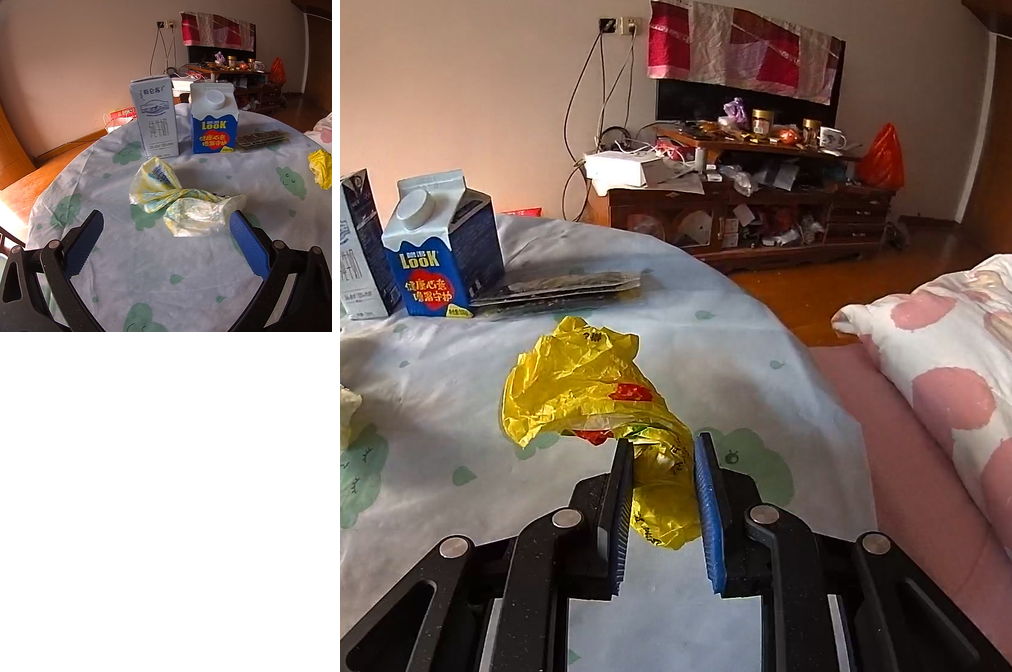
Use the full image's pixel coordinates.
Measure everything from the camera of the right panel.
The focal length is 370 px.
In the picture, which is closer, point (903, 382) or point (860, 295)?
point (903, 382)

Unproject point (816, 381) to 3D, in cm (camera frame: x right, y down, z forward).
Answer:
(8.1, 2.6, 20.4)

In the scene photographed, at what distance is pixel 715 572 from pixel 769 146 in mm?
1416

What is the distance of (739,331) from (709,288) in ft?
0.184

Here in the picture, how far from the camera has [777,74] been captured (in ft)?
4.241

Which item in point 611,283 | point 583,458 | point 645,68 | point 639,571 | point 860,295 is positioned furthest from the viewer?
point 860,295

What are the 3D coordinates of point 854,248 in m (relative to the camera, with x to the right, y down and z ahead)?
(0.910, -0.452, 1.707)

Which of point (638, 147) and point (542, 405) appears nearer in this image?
point (542, 405)

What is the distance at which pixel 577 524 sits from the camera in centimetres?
7.2

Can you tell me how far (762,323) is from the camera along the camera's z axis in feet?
0.804

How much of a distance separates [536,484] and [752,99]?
1672 millimetres

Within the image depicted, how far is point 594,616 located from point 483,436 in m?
0.110

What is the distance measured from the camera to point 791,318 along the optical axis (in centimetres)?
134.5

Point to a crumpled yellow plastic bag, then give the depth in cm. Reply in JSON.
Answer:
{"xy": [580, 387], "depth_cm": 13.5}

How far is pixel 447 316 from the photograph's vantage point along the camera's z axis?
25.6 centimetres

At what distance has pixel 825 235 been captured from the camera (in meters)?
1.601

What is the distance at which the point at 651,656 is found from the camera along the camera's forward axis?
0.316 feet

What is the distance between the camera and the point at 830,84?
138.2cm
